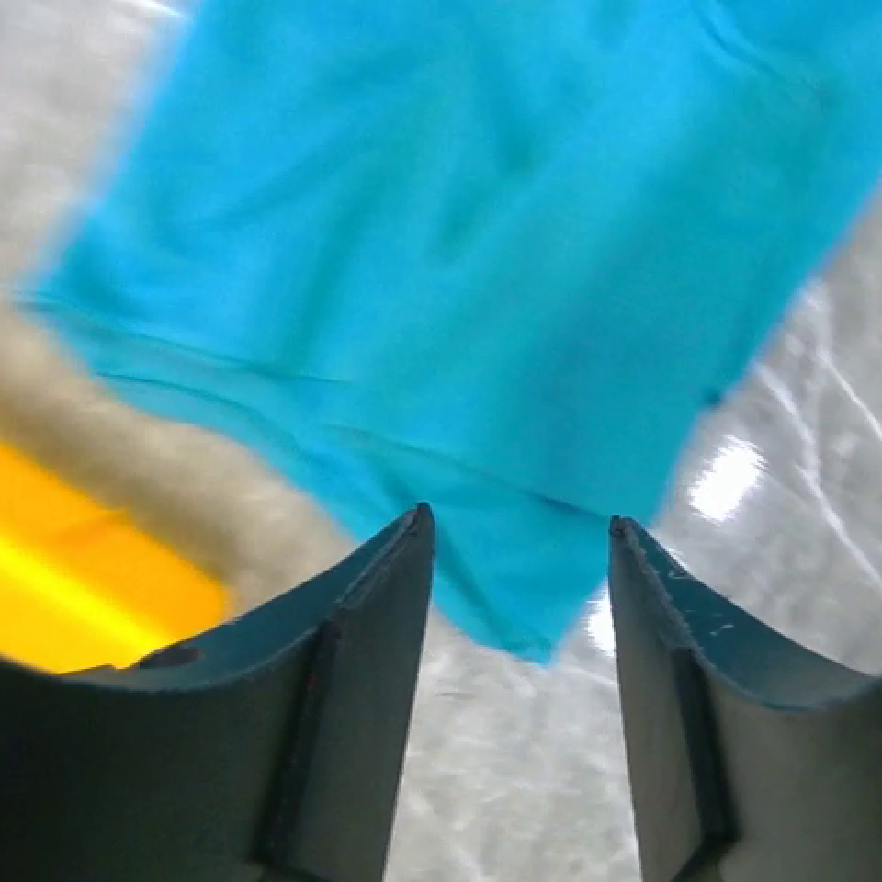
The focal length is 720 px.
Measured along the approach axis, the fingertips are short of the teal cloth located at [451, 252] by 121 mm.
Centering the tool tip on the teal cloth located at [451, 252] calls for a sideways translation of 28 mm left.
